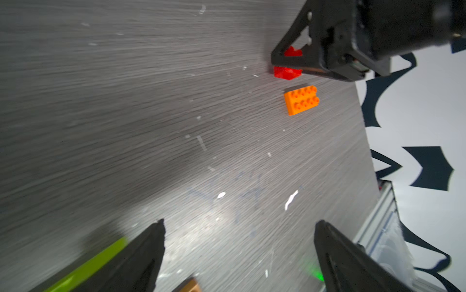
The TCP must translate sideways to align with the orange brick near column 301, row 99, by 0.097 meters to the right.
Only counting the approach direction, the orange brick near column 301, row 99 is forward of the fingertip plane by 0.179 meters.
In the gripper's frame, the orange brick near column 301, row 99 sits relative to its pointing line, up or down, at 0.030 meters up.
